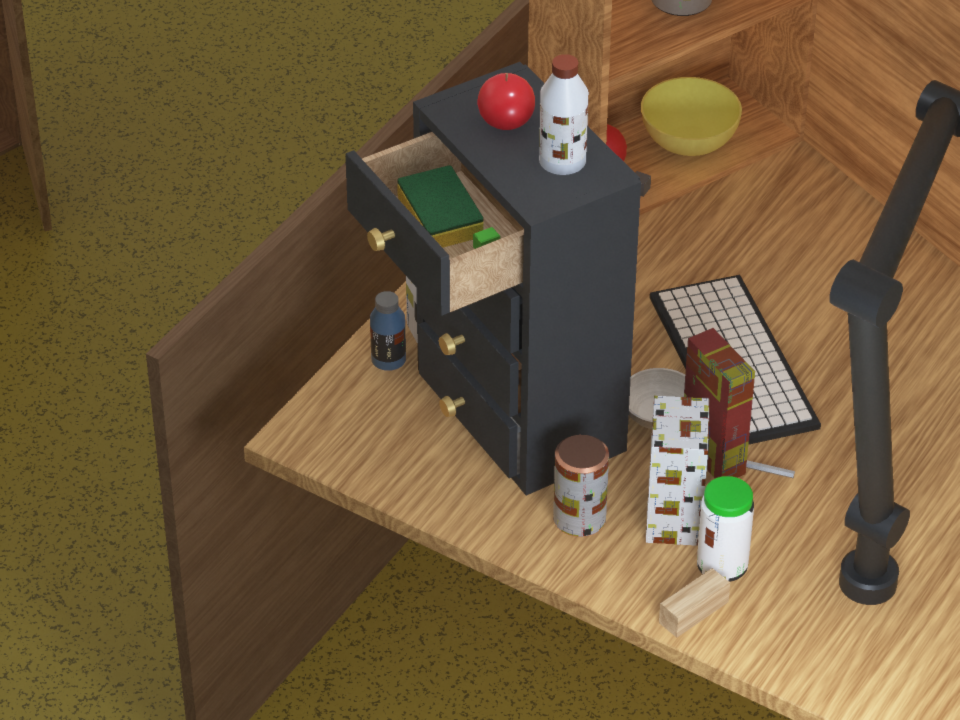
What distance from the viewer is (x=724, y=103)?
4099 mm

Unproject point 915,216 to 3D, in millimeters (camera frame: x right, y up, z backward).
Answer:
(495, 163, -3236)

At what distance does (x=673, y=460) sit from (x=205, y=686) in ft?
3.251

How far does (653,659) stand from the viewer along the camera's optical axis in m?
4.380

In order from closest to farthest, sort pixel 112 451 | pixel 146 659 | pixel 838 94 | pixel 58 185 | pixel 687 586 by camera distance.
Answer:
pixel 687 586
pixel 838 94
pixel 146 659
pixel 112 451
pixel 58 185

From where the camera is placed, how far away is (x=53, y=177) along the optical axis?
5.210 meters

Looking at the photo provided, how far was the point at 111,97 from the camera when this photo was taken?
17.653 ft

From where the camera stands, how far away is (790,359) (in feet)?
12.411

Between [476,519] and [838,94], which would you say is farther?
[838,94]

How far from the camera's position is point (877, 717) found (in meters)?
3.342

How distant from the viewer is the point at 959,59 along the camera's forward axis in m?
3.724

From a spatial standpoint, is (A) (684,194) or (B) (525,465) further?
(A) (684,194)

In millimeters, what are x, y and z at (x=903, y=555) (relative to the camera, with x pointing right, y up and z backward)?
(525, -242, -3528)

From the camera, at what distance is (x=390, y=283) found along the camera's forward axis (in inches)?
163.11

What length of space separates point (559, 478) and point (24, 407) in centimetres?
154.7

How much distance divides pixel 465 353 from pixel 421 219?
0.758 feet

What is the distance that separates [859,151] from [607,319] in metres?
0.696
